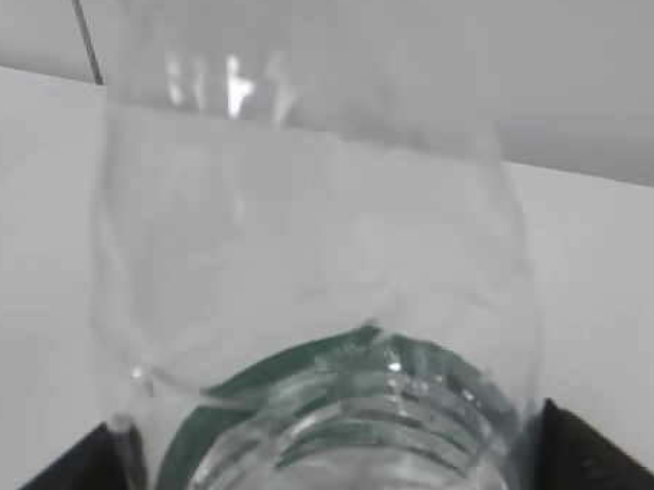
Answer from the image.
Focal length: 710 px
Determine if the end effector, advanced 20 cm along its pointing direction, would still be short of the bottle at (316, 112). Yep.
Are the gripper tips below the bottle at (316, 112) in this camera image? Yep.
